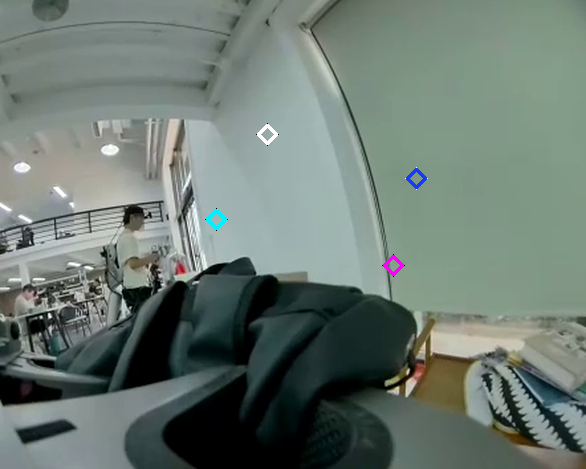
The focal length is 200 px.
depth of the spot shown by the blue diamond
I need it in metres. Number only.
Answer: 0.84
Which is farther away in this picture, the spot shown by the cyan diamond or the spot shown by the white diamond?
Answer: spot shown by the cyan diamond
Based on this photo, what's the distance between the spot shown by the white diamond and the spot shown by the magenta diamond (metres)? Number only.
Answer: 1.09
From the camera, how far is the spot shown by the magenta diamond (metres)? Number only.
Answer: 0.95
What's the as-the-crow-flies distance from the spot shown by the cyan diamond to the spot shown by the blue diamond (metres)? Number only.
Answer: 1.93
